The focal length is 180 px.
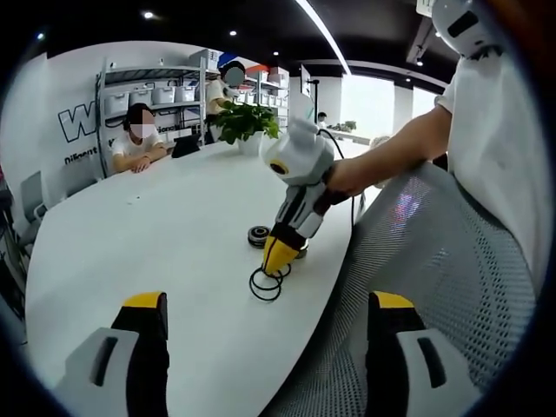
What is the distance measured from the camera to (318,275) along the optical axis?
24.9 cm

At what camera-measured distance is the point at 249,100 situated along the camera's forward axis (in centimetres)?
323.4

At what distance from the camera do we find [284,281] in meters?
0.241

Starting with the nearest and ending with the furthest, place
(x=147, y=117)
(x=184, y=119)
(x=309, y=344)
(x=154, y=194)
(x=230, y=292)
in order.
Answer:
1. (x=309, y=344)
2. (x=230, y=292)
3. (x=154, y=194)
4. (x=147, y=117)
5. (x=184, y=119)

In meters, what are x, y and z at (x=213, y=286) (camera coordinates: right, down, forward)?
(-0.083, 0.103, 0.227)

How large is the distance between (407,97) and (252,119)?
5.863 meters

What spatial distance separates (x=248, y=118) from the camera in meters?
0.831

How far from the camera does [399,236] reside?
0.674ft

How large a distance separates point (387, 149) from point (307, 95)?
220.0 cm

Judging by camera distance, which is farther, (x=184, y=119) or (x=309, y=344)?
(x=184, y=119)

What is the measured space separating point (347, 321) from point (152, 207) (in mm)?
502

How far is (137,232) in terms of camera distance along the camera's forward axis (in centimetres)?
31.9

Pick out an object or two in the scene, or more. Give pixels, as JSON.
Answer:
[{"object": "rings", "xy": [266, 285]}]

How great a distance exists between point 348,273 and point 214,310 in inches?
8.09

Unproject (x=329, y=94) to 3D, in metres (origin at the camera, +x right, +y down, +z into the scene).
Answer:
(1.762, -3.698, 4.762)

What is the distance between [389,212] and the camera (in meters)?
0.268

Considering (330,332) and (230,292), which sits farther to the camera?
(230,292)

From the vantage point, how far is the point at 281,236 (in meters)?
0.230
